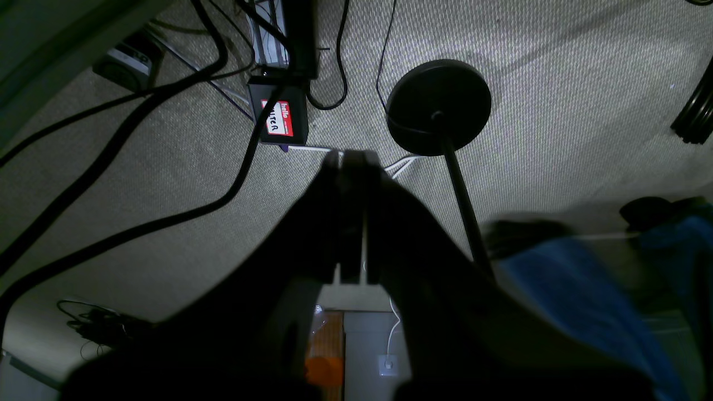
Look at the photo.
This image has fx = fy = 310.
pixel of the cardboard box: Cardboard box not found
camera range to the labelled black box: 613 millimetres
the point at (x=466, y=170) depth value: 836 millimetres
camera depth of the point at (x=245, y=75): 640 millimetres
